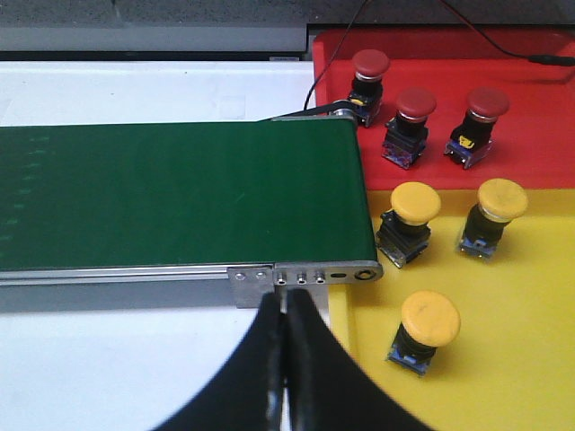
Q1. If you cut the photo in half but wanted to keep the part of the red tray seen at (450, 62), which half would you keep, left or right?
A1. Right

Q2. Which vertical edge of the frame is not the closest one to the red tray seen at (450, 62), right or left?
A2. Left

